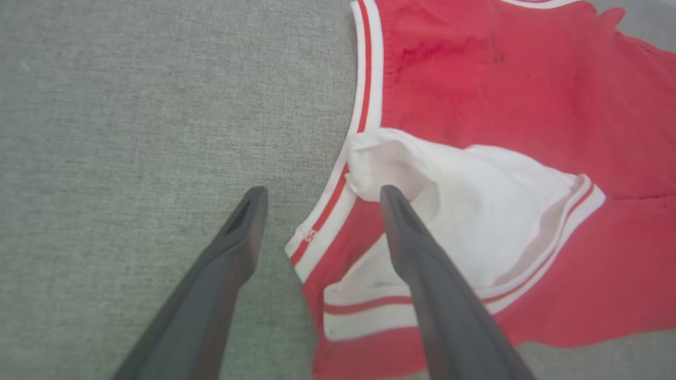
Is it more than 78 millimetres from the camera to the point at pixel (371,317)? yep
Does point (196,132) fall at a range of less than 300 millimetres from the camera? yep
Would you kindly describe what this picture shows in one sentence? A red fabric item with white striped trim and a folded-over white part lies on a grey woven surface, with two dark gripper fingers reaching in from below.
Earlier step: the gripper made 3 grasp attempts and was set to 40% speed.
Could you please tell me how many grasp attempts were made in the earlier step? 3 attempts
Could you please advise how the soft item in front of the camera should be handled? Pinch an edge and lift gently.
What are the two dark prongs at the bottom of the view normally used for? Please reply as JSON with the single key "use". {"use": "gripping and holding objects"}
